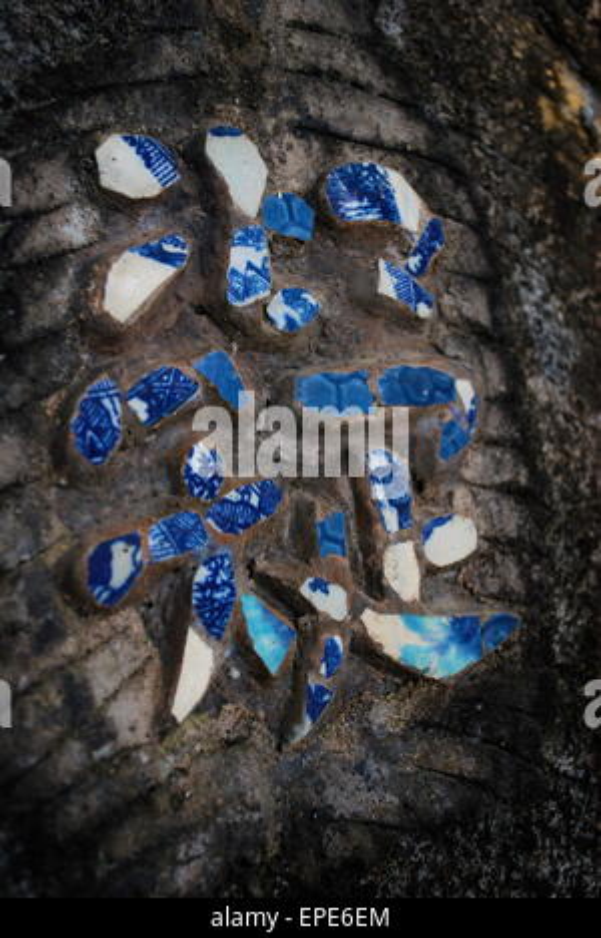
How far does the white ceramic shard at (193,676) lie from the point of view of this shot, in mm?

805 mm

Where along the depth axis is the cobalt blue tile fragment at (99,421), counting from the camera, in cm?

79.4 cm

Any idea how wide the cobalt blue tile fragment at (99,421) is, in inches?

0.7 in

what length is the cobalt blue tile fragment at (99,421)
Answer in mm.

34 mm

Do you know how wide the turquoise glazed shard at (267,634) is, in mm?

16 mm

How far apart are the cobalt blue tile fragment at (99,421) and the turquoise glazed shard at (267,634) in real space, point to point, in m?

0.113 m

